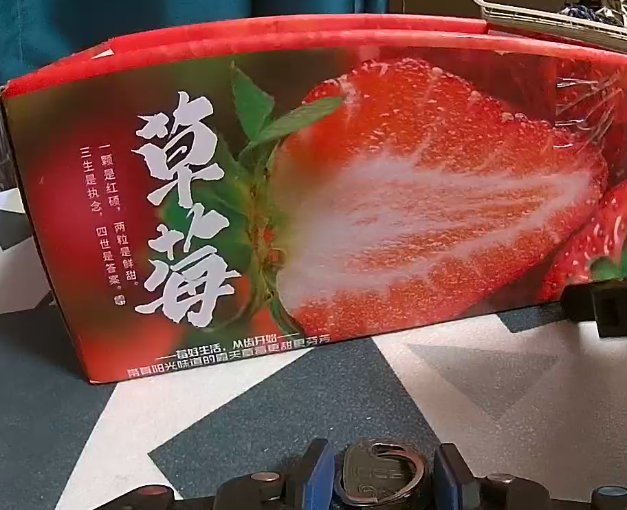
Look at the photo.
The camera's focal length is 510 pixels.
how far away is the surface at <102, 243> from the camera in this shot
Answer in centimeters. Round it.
18 centimeters
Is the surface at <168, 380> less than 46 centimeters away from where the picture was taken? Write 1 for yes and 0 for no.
1
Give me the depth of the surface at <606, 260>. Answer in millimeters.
236 millimeters
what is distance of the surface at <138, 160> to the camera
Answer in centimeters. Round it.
17 centimeters
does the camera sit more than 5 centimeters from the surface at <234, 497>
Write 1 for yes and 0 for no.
1
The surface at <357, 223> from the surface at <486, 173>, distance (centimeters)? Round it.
6 centimeters
